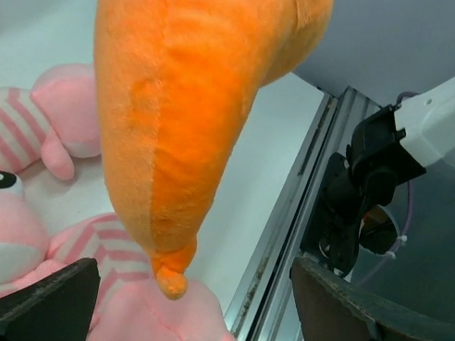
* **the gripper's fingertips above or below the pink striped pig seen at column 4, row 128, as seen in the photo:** below
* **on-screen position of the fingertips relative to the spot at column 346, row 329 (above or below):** above
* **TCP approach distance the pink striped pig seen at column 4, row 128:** 0.197 meters
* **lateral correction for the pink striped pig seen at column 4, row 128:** left
